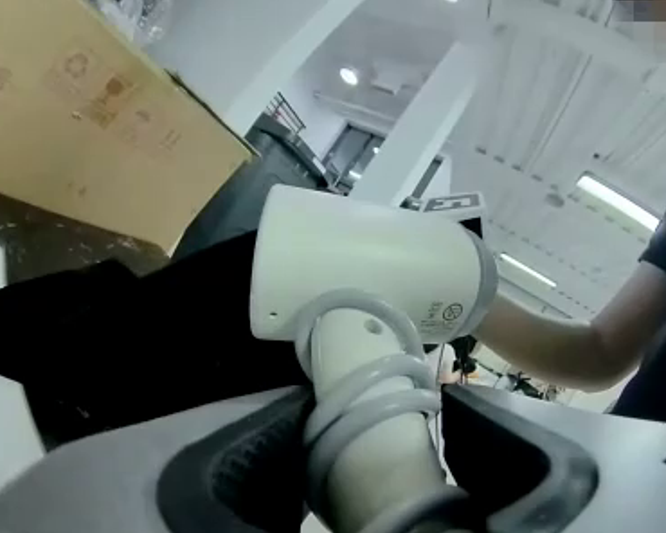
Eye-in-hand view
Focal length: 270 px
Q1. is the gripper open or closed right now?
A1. its jaws are partly open, with an object between them.

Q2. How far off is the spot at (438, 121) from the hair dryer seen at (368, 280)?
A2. about 62.9 in

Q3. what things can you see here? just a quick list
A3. hair dryer, cardboard box, someone's arm, ceiling lights, gripper jaws

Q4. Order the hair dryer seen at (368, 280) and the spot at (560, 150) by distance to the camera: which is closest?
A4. the hair dryer seen at (368, 280)

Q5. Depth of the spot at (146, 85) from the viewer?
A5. about 12.3 in

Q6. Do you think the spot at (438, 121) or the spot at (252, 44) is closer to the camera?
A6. the spot at (252, 44)

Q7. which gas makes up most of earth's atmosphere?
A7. nitrogen

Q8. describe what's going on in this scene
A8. a pale hair dryer with its grey cord wrapped around the handle sits between the gripper's dark jaws. a cardboard box is at the upper left and a person's arm reaches in from the right. the view is tilted, showing a white indoor space with ceiling lights behind.

